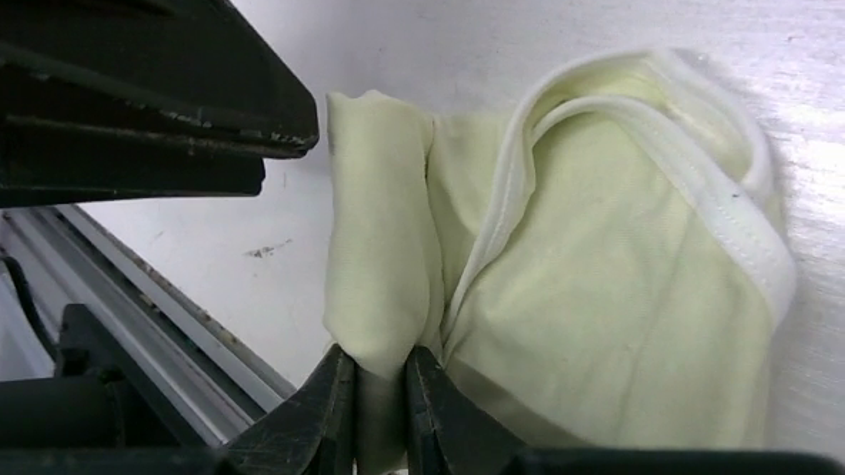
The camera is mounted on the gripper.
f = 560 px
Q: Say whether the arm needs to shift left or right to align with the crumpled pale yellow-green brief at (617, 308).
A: right
